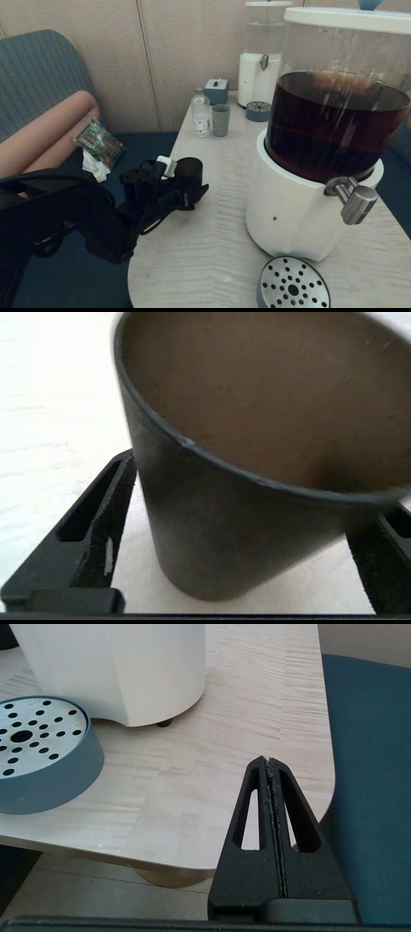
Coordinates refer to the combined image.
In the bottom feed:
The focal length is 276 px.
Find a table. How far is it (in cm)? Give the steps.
Pixel: (231, 743)
Opposite edges: (2, 843), (325, 692)
Size in pixels = √((325 − 2)² + (843 − 692)²) = 357 px
Real size ≈ 42.4 cm
Distance from the camera = focal length × real size ÷ size in pixels = 276 × 42.4 ÷ 357 = 32.8 cm
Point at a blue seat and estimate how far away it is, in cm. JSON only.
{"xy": [403, 795], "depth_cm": 67.0}
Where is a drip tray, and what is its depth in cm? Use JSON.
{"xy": [25, 752], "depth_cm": 24.5}
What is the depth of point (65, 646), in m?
0.253
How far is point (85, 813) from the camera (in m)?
0.257
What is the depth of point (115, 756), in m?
0.310
